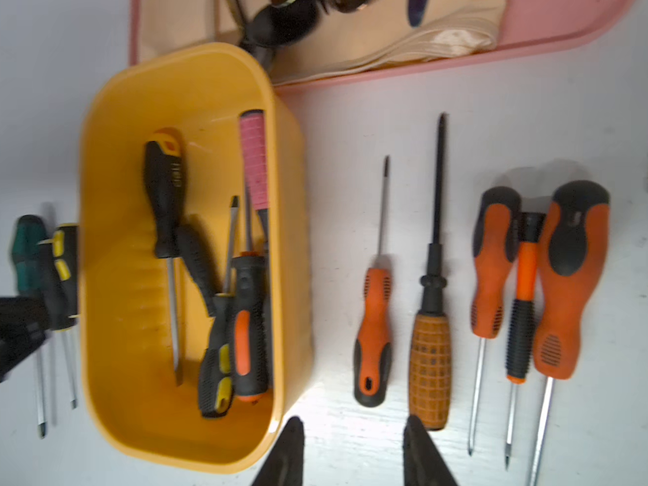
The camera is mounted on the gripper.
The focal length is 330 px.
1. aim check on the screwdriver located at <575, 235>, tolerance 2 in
No.
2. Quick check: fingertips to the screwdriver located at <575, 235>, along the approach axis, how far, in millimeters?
94 mm.
